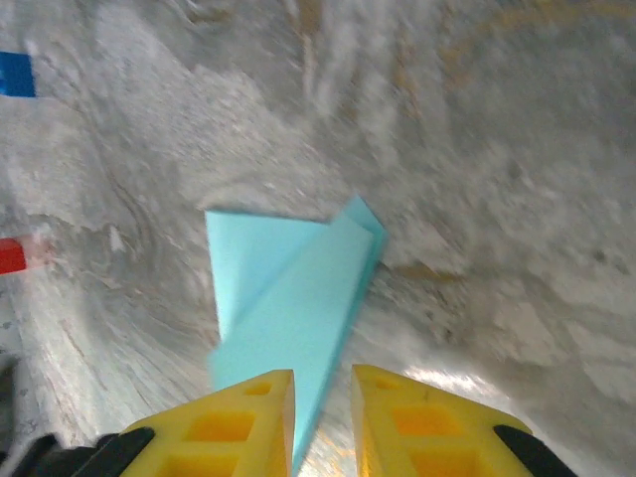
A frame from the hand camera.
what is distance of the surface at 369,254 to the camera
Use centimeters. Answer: 11.2 centimeters
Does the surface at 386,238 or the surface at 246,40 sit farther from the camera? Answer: the surface at 246,40
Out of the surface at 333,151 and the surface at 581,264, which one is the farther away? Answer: the surface at 333,151
